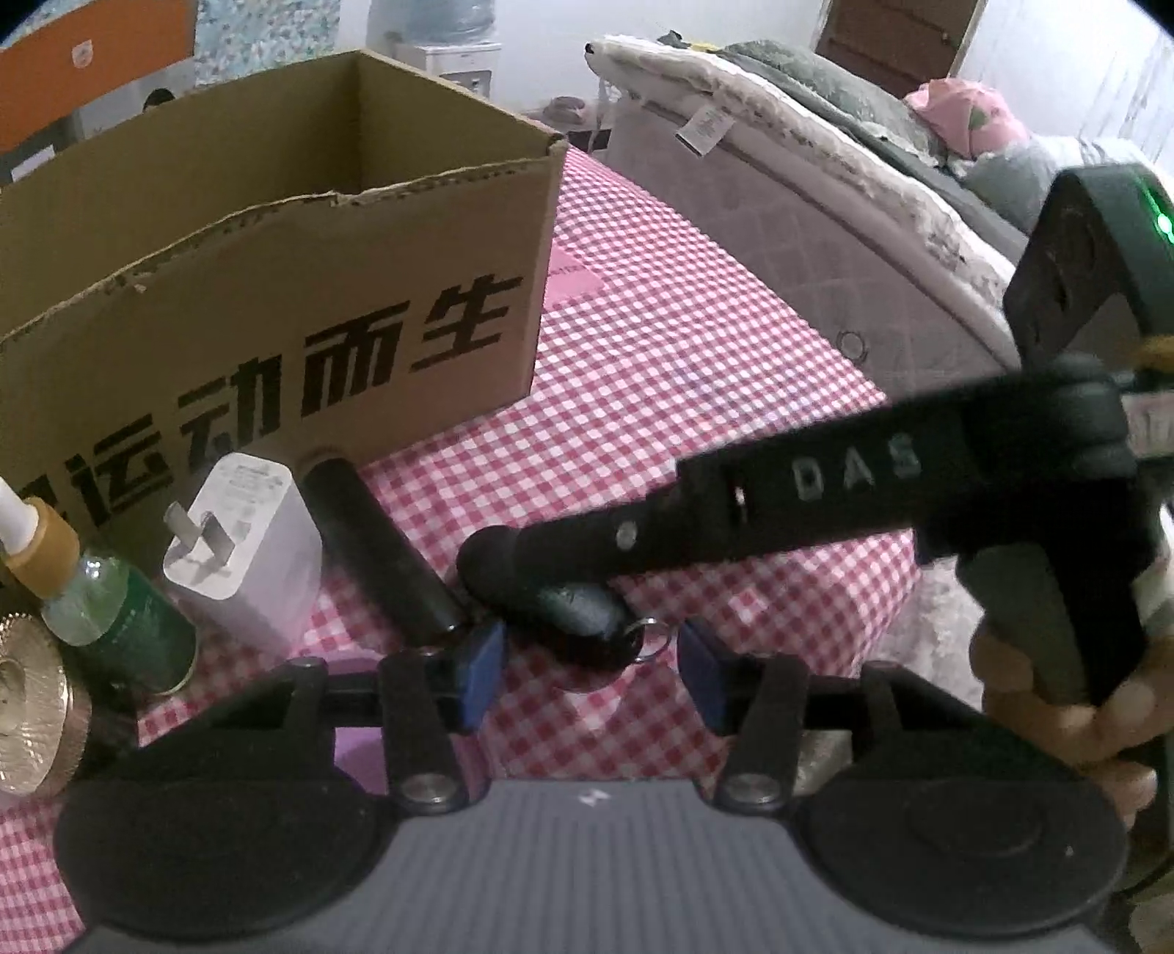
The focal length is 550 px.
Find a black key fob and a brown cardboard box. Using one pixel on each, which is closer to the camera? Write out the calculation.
Black key fob: pixel (585, 624), depth ≈ 14.9 cm
Brown cardboard box: pixel (287, 263), depth ≈ 11.0 cm
Depths: 11.0 < 14.9
Closer to the camera: brown cardboard box
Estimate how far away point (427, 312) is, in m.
0.15
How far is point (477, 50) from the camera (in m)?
1.20
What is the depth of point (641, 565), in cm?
11.2
